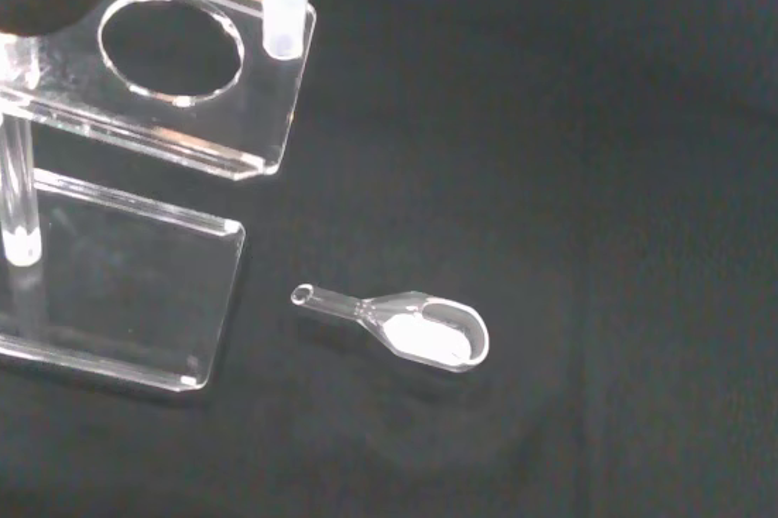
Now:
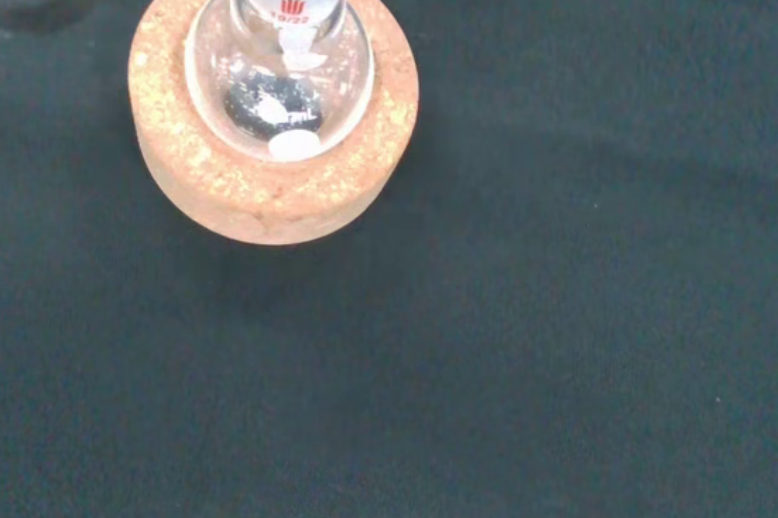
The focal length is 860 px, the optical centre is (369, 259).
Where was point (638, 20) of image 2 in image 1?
out of view
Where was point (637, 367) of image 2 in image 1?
out of view
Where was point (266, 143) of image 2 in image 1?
out of view
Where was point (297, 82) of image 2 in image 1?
out of view
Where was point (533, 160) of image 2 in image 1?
out of view
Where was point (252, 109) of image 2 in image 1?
out of view
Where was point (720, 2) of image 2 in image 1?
out of view
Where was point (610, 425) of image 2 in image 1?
out of view
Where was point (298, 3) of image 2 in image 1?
out of view
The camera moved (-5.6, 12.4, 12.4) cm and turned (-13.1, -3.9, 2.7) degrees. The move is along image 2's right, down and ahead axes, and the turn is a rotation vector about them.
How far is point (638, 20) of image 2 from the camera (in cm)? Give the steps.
Match in image 1: out of view, so can't triangulate
Depth by eye: about 29.7 cm
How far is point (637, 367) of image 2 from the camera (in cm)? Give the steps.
Match in image 1: out of view, so can't triangulate
Depth by eye: about 26.3 cm
